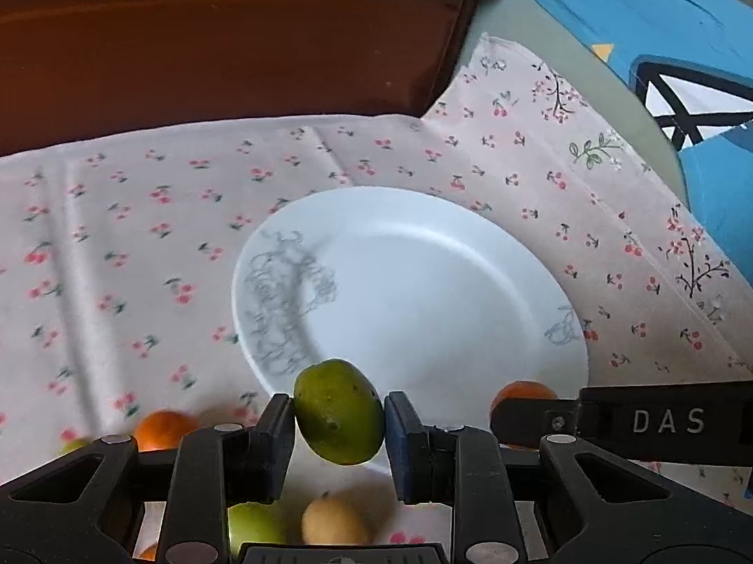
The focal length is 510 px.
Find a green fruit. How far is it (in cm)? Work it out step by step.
Pixel: (336, 403)
Endpoints: (319, 363), (359, 463)
Size in pixels = √((359 - 319)² + (463 - 363)²) = 108 px
Real size ≈ 3.1 cm
Depth = focal length × real size / size in pixels = 510 × 3.1 / 108 = 14.6 cm
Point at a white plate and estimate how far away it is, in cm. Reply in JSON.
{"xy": [405, 286], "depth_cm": 30.2}
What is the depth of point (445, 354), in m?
0.273
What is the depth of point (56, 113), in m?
0.301
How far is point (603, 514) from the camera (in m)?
0.064
